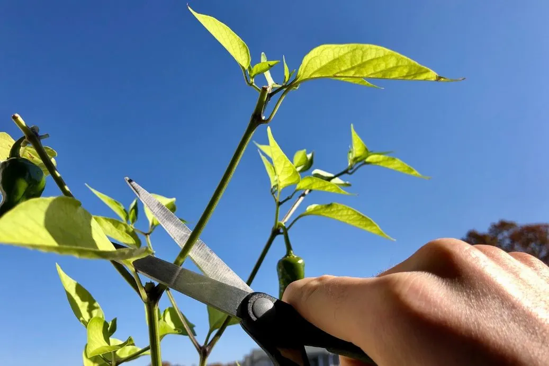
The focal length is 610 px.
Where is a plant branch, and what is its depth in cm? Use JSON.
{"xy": [183, 321], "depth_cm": 32.5}
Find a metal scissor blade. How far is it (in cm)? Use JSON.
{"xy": [181, 237], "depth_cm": 33.6}
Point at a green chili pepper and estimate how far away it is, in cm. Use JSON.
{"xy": [288, 265], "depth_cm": 37.0}
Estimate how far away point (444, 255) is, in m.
0.254
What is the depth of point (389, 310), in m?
0.235
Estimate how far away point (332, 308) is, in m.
0.261
